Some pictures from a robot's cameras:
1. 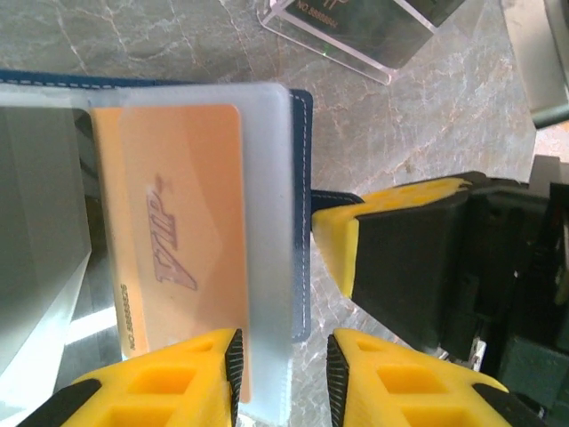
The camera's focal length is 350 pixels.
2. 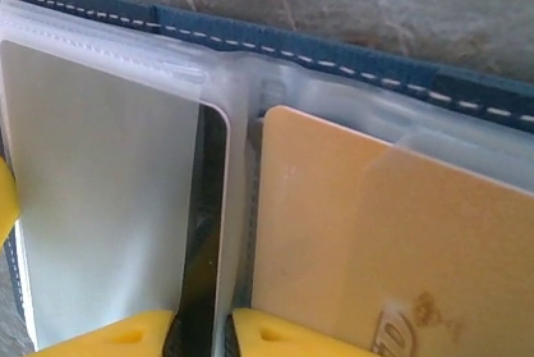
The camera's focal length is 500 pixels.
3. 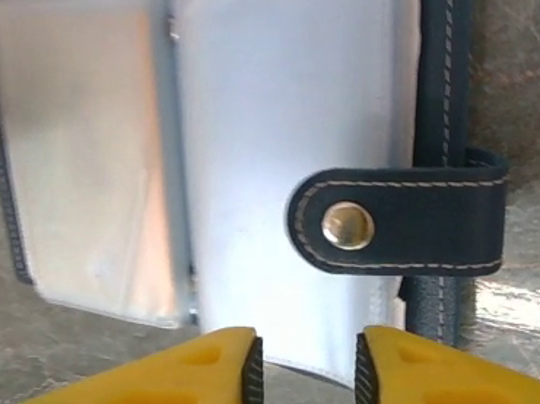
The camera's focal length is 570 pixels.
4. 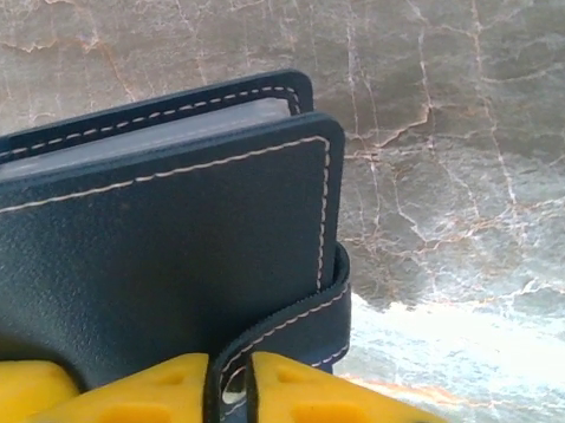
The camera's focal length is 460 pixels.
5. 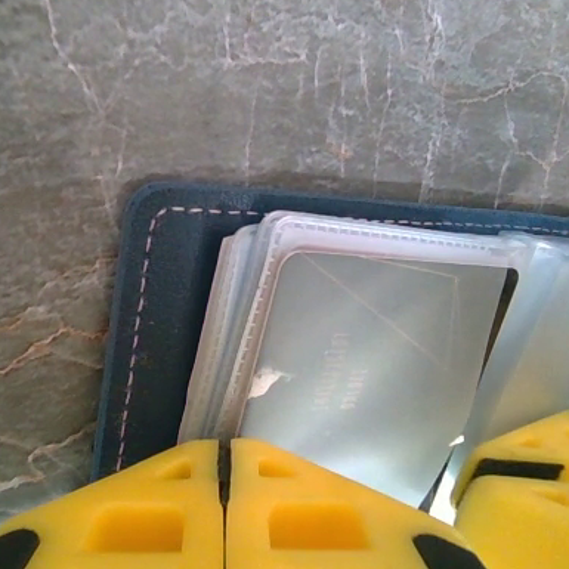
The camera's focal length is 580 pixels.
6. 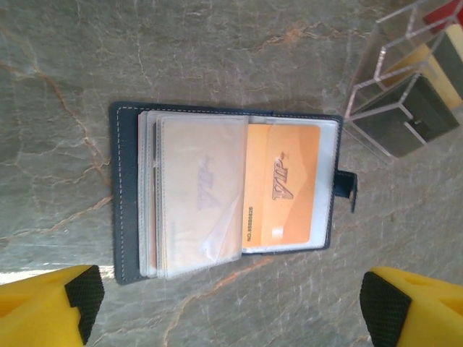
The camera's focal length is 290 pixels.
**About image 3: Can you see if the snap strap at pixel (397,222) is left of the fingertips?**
no

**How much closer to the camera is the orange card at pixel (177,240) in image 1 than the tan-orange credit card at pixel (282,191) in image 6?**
3.7 in

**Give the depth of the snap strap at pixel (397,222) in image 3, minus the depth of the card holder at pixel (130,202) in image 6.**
-2.0 in

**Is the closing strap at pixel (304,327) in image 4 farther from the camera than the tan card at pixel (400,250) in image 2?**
yes

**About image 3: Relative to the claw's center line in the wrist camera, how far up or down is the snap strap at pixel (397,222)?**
up by 0.5 in

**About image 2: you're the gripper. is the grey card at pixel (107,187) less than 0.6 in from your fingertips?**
no

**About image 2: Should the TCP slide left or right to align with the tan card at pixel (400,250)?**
right

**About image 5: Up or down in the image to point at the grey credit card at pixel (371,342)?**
up

